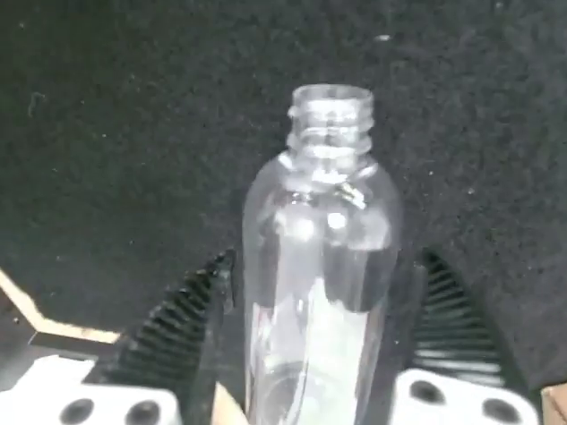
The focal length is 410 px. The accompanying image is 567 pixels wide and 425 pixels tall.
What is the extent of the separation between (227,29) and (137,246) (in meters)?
0.077

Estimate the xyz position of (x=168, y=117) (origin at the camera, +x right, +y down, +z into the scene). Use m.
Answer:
(-0.034, -0.028, 0.120)

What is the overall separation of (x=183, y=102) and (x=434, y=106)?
2.84 inches

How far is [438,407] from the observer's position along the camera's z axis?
7.3cm

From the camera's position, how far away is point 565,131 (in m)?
0.118

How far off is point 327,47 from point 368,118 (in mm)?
22

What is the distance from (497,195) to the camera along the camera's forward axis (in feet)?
0.421

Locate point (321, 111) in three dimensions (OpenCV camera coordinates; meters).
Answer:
(0.010, -0.027, 0.108)

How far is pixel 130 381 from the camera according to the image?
83 mm

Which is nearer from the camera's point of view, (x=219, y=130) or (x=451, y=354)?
(x=451, y=354)

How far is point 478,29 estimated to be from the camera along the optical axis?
106 mm

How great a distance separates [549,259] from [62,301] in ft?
0.572

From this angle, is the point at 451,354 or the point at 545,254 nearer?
the point at 451,354

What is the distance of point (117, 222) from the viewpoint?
136 mm

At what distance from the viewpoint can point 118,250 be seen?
141mm

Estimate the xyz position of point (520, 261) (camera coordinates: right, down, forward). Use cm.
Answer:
(8.0, 1.7, 13.9)

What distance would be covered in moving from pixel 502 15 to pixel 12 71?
0.134 metres

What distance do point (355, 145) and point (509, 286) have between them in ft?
0.268

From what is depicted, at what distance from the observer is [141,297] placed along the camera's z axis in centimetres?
15.1

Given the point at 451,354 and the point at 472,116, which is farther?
the point at 472,116

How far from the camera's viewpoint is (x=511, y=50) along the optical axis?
0.109m
